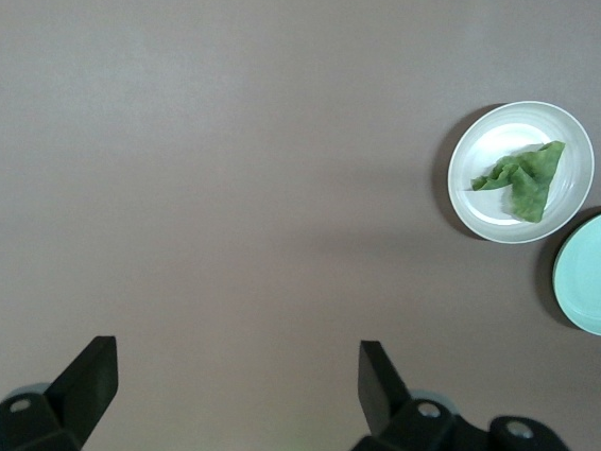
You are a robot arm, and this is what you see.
Q1. With the gripper opened to 300 mm, will the round beige-white plate @ x=517, y=126 fit between the fingers? Write 1 for yes and 0 for no.
A1. 1

Q2. How long would a straight line from the round beige-white plate @ x=517, y=126 to the blue plate @ x=578, y=261 be?
A2. The distance of the round beige-white plate @ x=517, y=126 from the blue plate @ x=578, y=261 is about 225 mm.

Q3. How far away does the round beige-white plate @ x=517, y=126 sit from the point where this was shot?
A3. In camera coordinates, the round beige-white plate @ x=517, y=126 has a depth of 564 mm.

